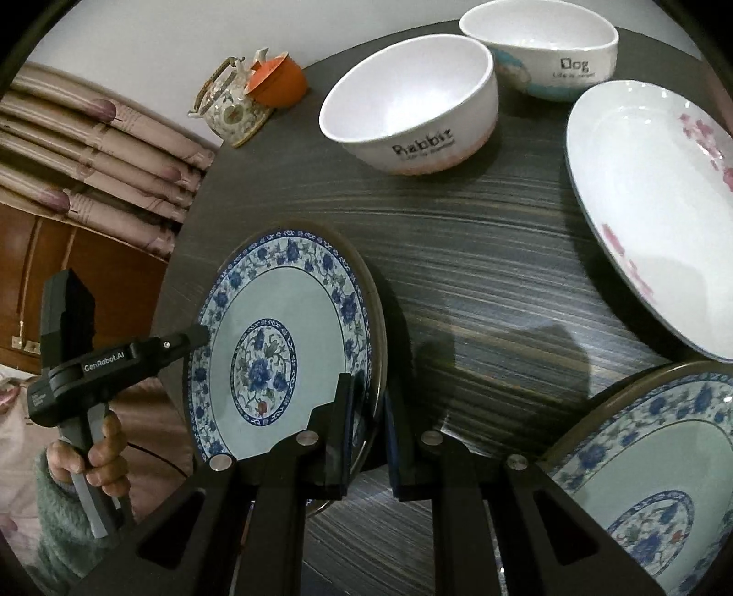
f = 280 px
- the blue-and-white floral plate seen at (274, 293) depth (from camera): 19.2 centimeters
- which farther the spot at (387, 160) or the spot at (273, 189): The spot at (273, 189)
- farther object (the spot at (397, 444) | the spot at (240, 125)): The spot at (240, 125)
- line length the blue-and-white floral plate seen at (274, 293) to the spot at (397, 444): 14.5 centimeters
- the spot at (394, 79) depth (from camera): 15.1 centimeters
